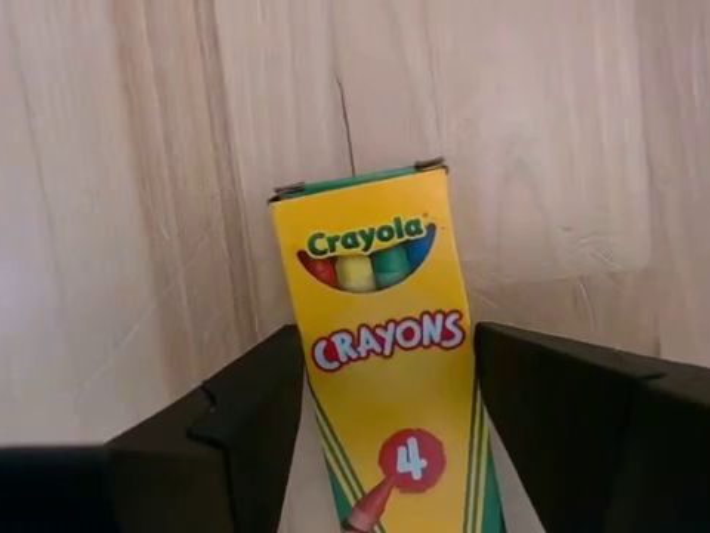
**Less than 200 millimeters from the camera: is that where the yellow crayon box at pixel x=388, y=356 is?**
Yep

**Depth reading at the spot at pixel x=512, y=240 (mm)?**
111 millimeters

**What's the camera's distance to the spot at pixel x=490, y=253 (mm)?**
111 millimeters

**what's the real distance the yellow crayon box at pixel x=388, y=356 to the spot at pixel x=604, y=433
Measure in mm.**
45 millimeters

